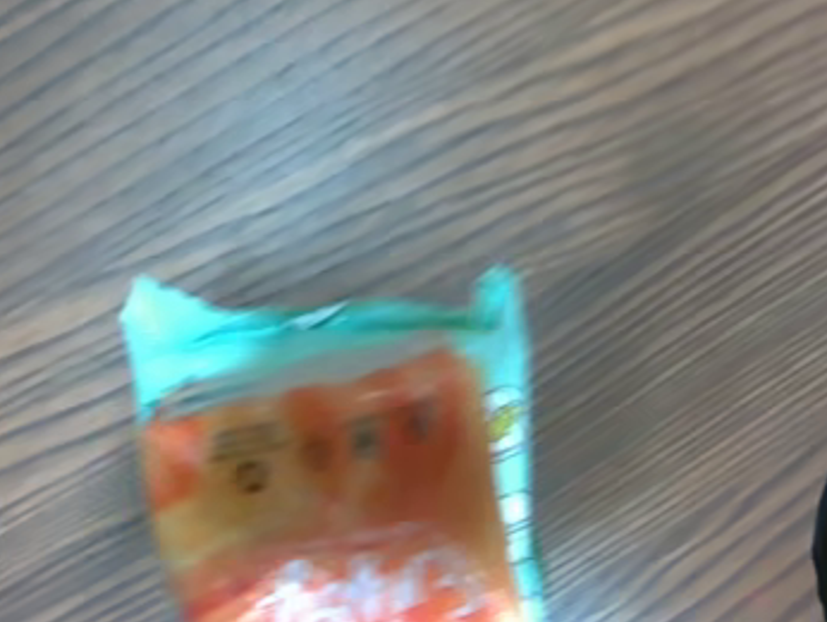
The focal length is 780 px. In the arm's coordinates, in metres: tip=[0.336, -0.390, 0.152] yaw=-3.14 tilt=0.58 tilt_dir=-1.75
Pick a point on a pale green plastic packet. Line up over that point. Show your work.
Pale green plastic packet: at (194, 343)
Going straight down, the gripper lands at: (368, 468)
Offset right in the picture ≈ -0.043 m
Offset up in the picture ≈ 0.013 m
Picture right, in the arm's axes = (cos(yaw), sin(yaw)) = (cos(-3.14), sin(-3.14)) = (-1.000, -0.002)
Picture up, in the arm's axes = (-sin(yaw), cos(yaw)) = (0.002, -1.000)
Move = offset right × picture right + offset up × picture up = -0.043 × (-1.000, -0.002) + 0.013 × (0.002, -1.000) = (0.043, -0.013) m
Target = tip + move = (0.336, -0.390) + (0.043, -0.013) = (0.379, -0.403) m
Distance to move = √(0.043² + (-0.013)²) = 0.045 m
Lined up before the move (within 0.02 m)? 0.045 ≥ 0.02, so no
